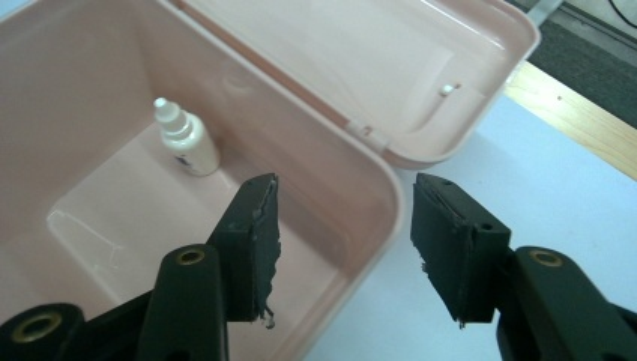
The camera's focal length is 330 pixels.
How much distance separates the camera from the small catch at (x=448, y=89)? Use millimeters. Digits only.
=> 197
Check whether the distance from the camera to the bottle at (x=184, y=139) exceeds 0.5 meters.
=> No.
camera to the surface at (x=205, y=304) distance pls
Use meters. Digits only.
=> 0.055
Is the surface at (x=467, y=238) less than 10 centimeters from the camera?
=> Yes.
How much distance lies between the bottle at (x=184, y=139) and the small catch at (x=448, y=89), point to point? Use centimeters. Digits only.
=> 17.3
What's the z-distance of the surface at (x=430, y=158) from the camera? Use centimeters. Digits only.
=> 15.0
